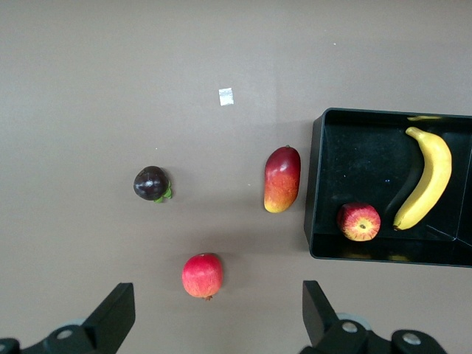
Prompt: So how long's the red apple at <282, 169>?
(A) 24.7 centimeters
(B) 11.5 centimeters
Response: B

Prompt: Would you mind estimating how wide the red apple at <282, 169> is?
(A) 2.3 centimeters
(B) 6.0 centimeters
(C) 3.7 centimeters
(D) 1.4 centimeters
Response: B

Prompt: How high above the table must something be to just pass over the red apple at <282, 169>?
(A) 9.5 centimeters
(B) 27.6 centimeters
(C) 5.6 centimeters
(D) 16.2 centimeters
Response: C

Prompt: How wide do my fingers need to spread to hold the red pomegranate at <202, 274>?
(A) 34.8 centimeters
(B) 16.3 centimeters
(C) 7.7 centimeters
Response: C

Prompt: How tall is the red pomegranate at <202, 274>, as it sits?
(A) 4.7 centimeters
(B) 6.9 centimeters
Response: B

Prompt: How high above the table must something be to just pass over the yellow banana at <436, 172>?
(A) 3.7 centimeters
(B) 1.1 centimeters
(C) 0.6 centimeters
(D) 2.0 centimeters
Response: A

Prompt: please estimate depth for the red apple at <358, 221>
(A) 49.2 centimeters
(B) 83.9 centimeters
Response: A

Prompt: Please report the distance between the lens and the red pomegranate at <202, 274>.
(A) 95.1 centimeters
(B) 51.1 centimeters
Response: B

